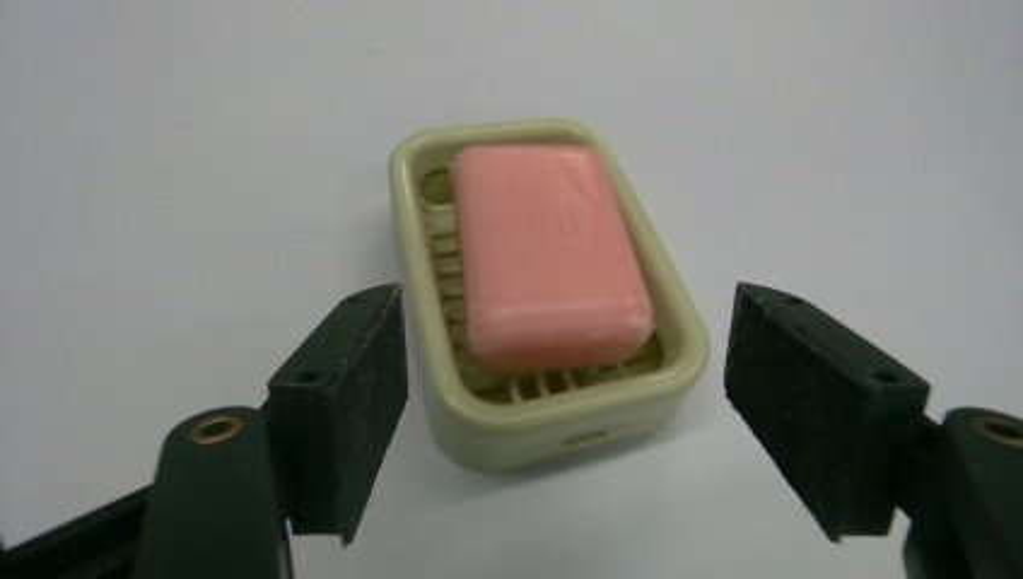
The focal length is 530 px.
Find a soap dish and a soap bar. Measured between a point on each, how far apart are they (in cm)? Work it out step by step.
Soap dish: at (512, 418), depth ≈ 14.0 cm
Soap bar: at (558, 310), depth ≈ 14.8 cm
Difference in the image plane ≈ 3.2 cm
Depth difference = 14.8 − 14.0 = 0.8 cm
Straight-line distance = √(difference in the image plane² + depth difference²) = √(3.2² + 0.8²) = 3.3 cm
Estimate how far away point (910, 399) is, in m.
0.07
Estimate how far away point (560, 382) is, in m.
0.16
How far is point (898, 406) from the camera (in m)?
0.07
